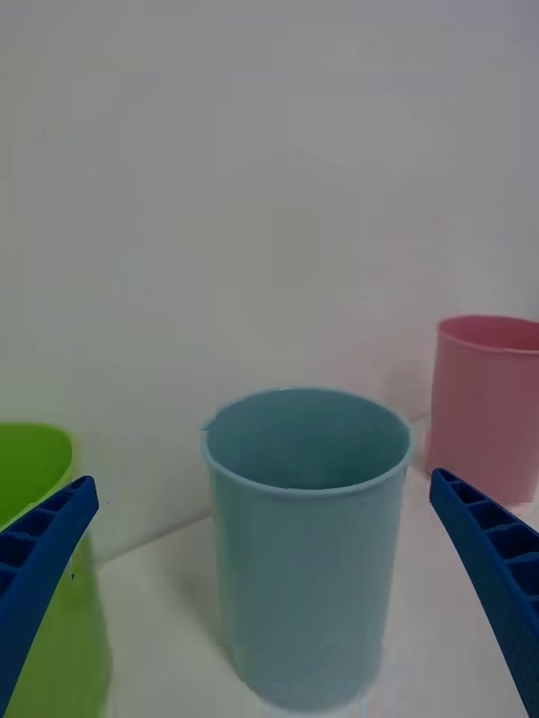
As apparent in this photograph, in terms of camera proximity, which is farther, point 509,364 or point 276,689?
point 509,364

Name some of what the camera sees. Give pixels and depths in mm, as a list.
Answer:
- light blue bin (303, 539): 289 mm
- lime green bin (56, 640): 311 mm
- pink bin (483, 404): 539 mm

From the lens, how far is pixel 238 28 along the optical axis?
43.9 centimetres

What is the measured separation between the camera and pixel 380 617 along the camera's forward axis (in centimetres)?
35.4

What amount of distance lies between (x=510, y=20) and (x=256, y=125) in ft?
1.555

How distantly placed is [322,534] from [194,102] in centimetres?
41.2

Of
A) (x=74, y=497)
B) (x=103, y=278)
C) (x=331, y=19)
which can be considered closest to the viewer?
(x=74, y=497)

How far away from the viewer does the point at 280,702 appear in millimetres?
360

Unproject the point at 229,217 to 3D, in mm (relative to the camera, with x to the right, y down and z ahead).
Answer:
(-42, -159, 486)

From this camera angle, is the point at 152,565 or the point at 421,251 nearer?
the point at 152,565

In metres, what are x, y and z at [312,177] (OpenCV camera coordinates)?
(0.054, -0.222, 0.532)

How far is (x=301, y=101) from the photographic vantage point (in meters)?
0.497

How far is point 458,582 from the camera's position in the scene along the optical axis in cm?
47.5

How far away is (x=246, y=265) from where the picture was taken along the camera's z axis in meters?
0.514

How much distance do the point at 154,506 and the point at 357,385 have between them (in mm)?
338

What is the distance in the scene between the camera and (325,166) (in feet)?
1.764

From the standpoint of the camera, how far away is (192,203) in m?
0.460

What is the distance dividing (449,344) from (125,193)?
415mm
